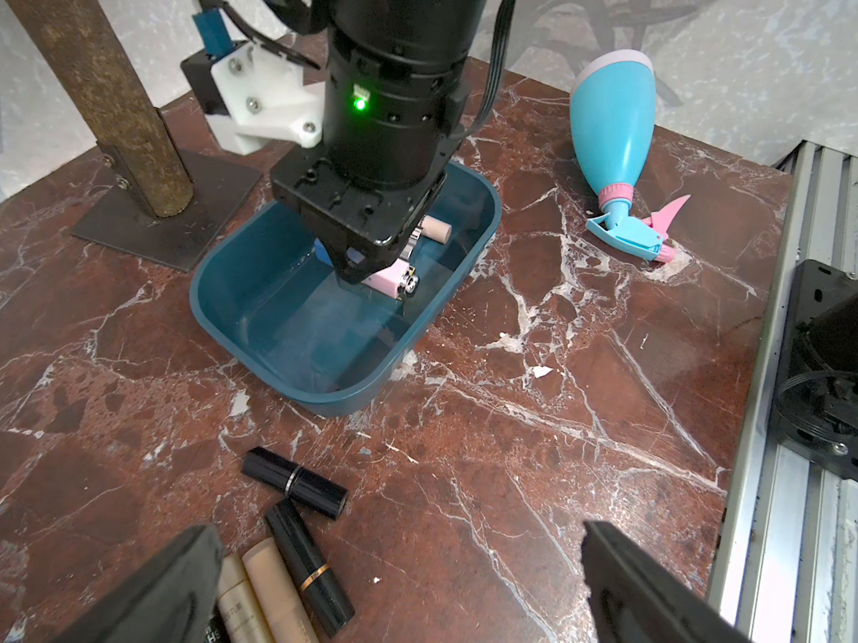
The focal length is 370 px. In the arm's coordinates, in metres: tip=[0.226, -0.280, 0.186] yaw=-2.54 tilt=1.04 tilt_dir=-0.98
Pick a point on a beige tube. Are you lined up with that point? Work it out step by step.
Beige tube: pixel (279, 606)
Going straight down, the gripper lands at: (394, 569)
Error right in the image: about -0.068 m
Error up in the image: about -0.018 m
Image right, in the arm's axes = (cos(yaw), sin(yaw)) = (cos(-2.54), sin(-2.54)) = (-0.824, -0.566)
Image up, in the arm's axes = (-sin(yaw), cos(yaw)) = (0.566, -0.824)
Move = error right * image right + error up * image up = -0.068 * (-0.824, -0.566) + (-0.018) * (0.566, -0.824) = (0.046, 0.053) m
Target = tip + move = (0.226, -0.280) + (0.046, 0.053) = (0.272, -0.227) m
Length of the move = sqrt(0.046^2 + 0.053^2) = 0.070 m
Lined up (within 0.02 m)? 0.070 >= 0.02, so no
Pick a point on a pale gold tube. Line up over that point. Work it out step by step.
Pale gold tube: pixel (243, 611)
Going straight down, the gripper lands at: (394, 569)
Error right in the image: about -0.089 m
Error up in the image: about -0.020 m
Image right, in the arm's axes = (cos(yaw), sin(yaw)) = (cos(-2.54), sin(-2.54)) = (-0.824, -0.566)
Image up, in the arm's axes = (-sin(yaw), cos(yaw)) = (0.566, -0.824)
Move = error right * image right + error up * image up = -0.089 * (-0.824, -0.566) + (-0.020) * (0.566, -0.824) = (0.062, 0.067) m
Target = tip + move = (0.226, -0.280) + (0.062, 0.067) = (0.288, -0.213) m
Length of the move = sqrt(0.062^2 + 0.067^2) = 0.091 m
Lined up to begin with (within 0.02 m)? 0.091 >= 0.02, so no
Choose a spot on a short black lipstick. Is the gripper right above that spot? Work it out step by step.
Short black lipstick: pixel (294, 481)
Going straight down, the gripper lands at: (394, 569)
Error right in the image: about -0.068 m
Error up in the image: about 0.048 m
Image right, in the arm's axes = (cos(yaw), sin(yaw)) = (cos(-2.54), sin(-2.54)) = (-0.824, -0.566)
Image up, in the arm's axes = (-sin(yaw), cos(yaw)) = (0.566, -0.824)
Move = error right * image right + error up * image up = -0.068 * (-0.824, -0.566) + 0.048 * (0.566, -0.824) = (0.083, -0.001) m
Target = tip + move = (0.226, -0.280) + (0.083, -0.001) = (0.309, -0.281) m
Length of the move = sqrt(0.083^2 + (-0.001)^2) = 0.083 m
Lined up (within 0.02 m)? 0.083 >= 0.02, so no
